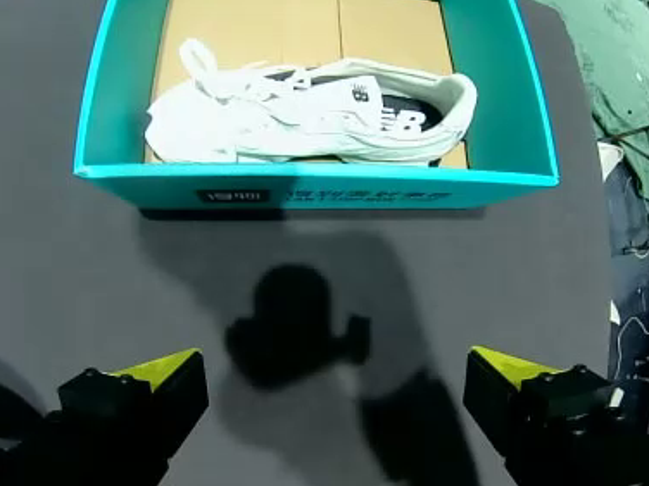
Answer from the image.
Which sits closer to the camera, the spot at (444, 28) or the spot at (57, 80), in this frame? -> It's the spot at (57, 80).
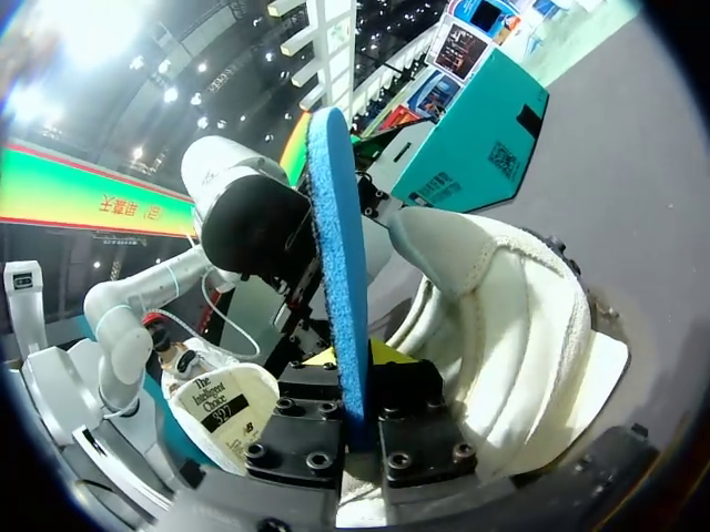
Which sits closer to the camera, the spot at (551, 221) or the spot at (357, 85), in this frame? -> It's the spot at (551, 221).
